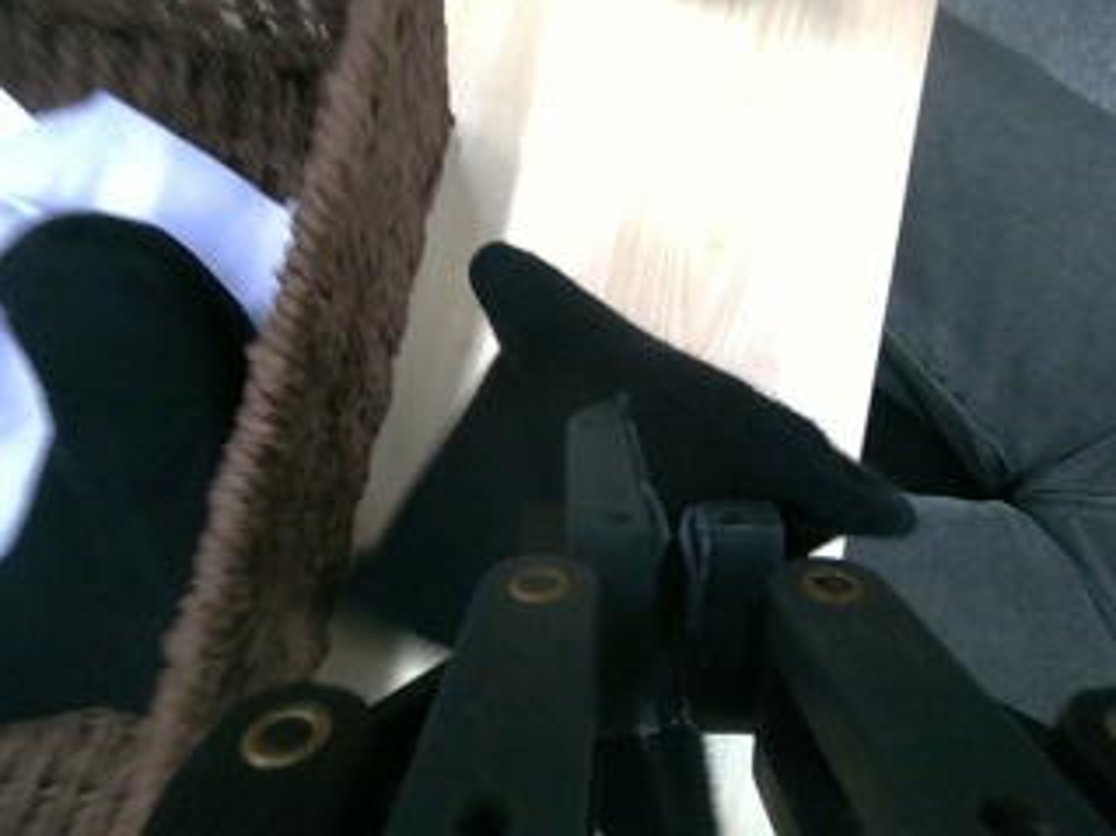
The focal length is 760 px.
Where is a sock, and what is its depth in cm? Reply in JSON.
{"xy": [131, 323], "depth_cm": 18.3}
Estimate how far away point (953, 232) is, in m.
0.402
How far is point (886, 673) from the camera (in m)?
0.061
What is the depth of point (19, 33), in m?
0.239
